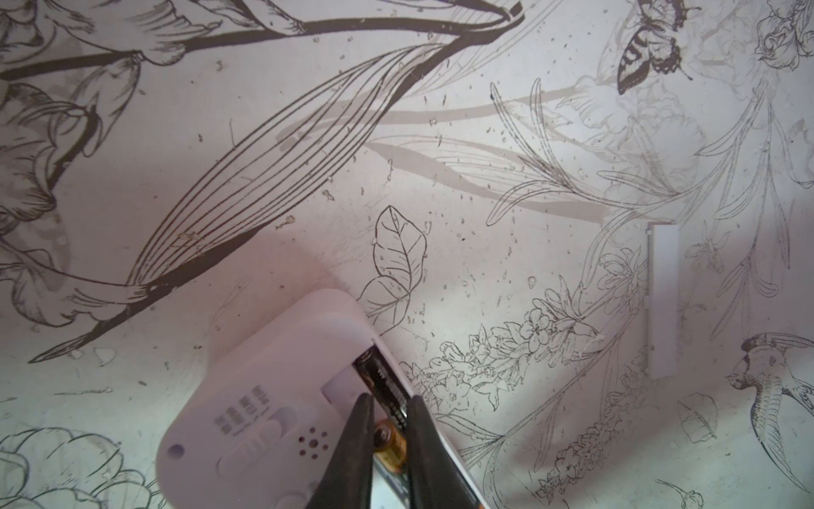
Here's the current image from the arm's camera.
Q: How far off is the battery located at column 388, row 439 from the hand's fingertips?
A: about 10 mm
